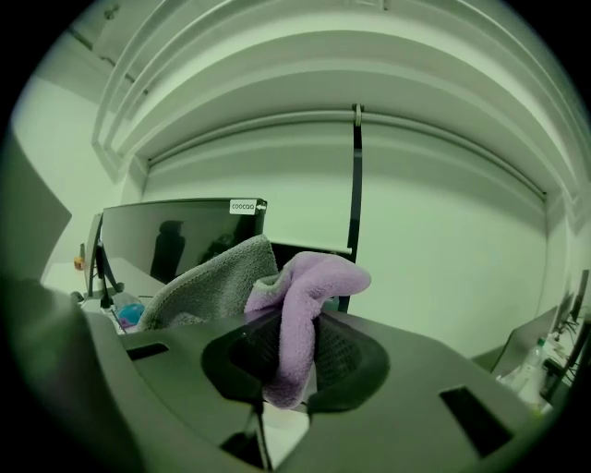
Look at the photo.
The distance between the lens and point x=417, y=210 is 17 inches.
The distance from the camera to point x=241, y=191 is 24 inches.
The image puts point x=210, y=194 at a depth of 25 inches.
